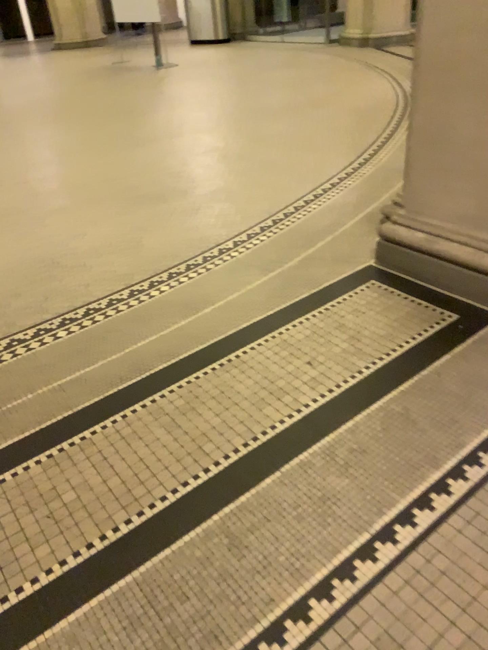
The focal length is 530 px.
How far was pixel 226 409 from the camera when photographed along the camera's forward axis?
1.94m

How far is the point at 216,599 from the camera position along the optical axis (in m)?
1.34

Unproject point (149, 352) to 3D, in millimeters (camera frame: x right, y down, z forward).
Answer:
(-394, 149, 2268)

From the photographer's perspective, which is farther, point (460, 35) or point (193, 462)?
point (460, 35)

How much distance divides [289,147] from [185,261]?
7.45ft

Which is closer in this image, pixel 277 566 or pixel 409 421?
pixel 277 566

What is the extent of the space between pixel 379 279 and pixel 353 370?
767mm

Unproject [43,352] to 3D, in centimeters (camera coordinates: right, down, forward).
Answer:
(-87, 15, 233)

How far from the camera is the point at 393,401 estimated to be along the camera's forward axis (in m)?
1.89

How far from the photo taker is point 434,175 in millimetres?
2412

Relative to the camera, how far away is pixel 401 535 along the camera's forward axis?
4.73ft

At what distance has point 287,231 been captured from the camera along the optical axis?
323cm

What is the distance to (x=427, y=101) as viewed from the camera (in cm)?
229

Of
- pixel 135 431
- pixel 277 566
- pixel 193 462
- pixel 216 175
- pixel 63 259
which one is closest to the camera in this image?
pixel 277 566

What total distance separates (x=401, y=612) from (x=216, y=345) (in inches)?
49.5

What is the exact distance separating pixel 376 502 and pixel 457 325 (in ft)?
3.33

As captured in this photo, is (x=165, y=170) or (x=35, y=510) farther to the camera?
(x=165, y=170)

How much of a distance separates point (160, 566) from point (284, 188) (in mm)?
2992

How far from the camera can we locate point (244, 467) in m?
1.70

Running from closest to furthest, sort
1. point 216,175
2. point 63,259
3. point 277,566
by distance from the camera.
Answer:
point 277,566, point 63,259, point 216,175

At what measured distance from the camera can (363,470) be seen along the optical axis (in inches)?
64.7

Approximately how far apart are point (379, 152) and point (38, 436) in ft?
12.0

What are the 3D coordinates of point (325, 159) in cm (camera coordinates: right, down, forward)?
(68, -130, 438)
